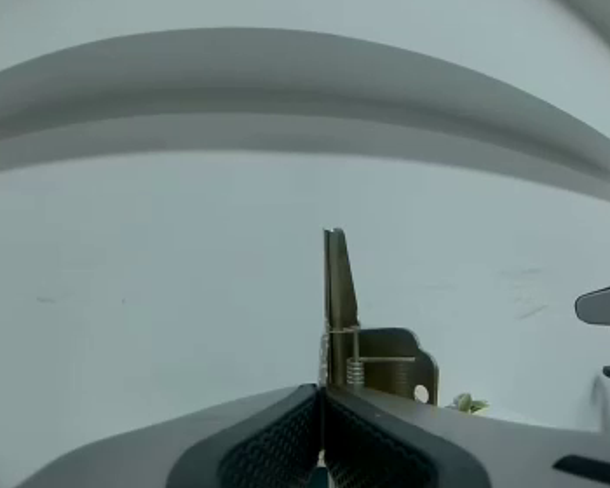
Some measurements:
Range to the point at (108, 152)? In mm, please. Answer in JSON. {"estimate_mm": 466}
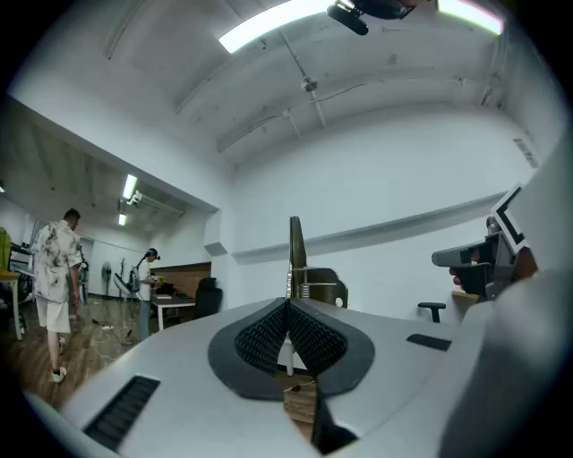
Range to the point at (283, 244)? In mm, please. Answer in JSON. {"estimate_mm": 1496}
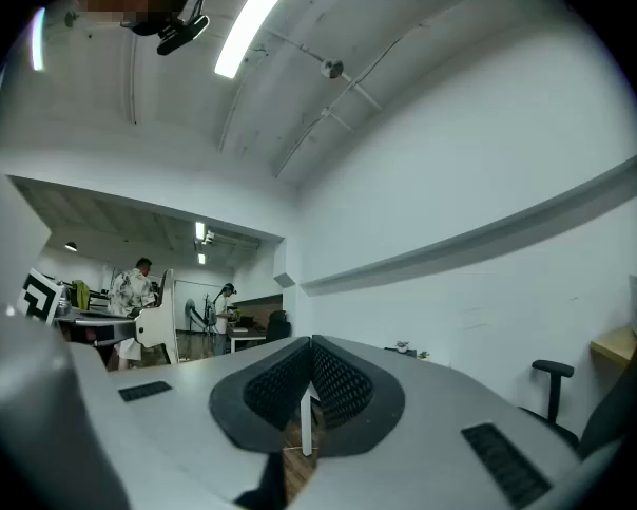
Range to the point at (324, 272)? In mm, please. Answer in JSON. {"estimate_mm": 1670}
